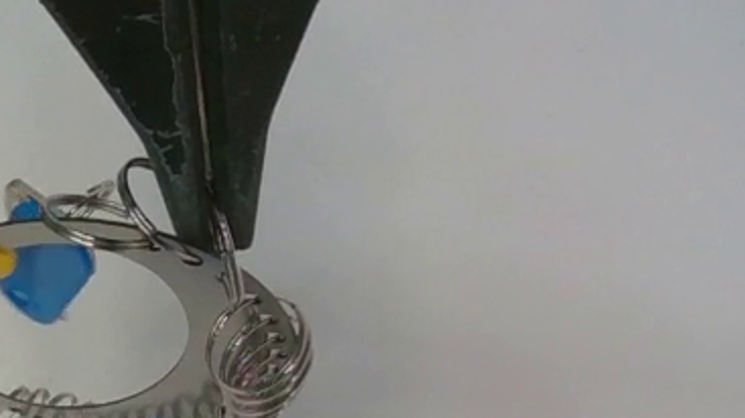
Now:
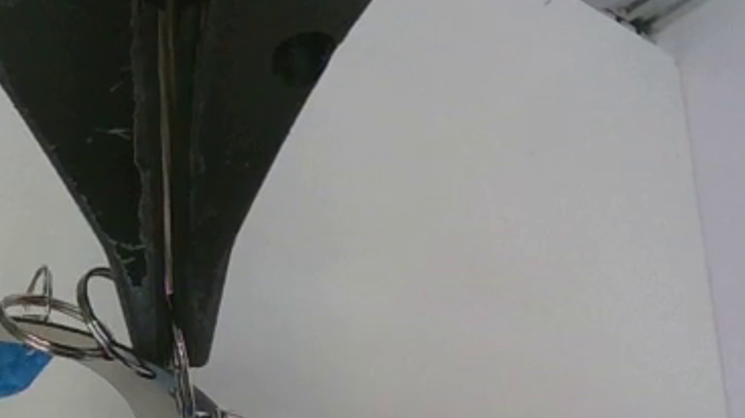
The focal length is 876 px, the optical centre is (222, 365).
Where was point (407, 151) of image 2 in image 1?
[447, 52]
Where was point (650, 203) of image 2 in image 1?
[714, 96]
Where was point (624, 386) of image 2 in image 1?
[690, 290]
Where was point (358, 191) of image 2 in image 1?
[396, 97]
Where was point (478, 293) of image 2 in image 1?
[529, 198]
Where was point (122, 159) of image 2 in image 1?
moved
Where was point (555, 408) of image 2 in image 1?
[616, 316]
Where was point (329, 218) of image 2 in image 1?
[367, 126]
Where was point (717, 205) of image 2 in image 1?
out of view
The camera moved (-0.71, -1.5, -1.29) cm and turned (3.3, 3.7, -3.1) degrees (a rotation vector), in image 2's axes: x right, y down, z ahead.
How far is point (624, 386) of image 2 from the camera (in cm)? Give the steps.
Match in image 1: (690, 290)
Lens distortion: small
Without the rotation = (690, 290) rotated by (-3.3, -3.7, 3.1) degrees = (620, 365)
Shift in y = 365 - 386 = -21 px
Pixels from centre = 365 - 365 = 0 px
Depth = (focal length * move down - pixels from centre * move ahead) / shift = (876 * (-1.5) - 0 * (-1.29)) / (-21) = (-1314 - 0) / (-21) = -1314 / (-21) = 62.6 cm
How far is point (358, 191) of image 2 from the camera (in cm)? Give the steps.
Match in image 1: (396, 97)
Lens distortion: small
Without the rotation = (396, 97) rotated by (-3.3, -3.7, 3.1) degrees = (348, 162)
Shift in y = 162 - 191 = -29 px
Pixels from centre = 162 - 365 = -203 px
Depth = (focal length * move down - pixels from centre * move ahead) / shift = (876 * (-1.5) - (-203) * (-1.29)) / (-29) = (-1314 - 261.87) / (-29) = -1575.87 / (-29) = 54.3 cm
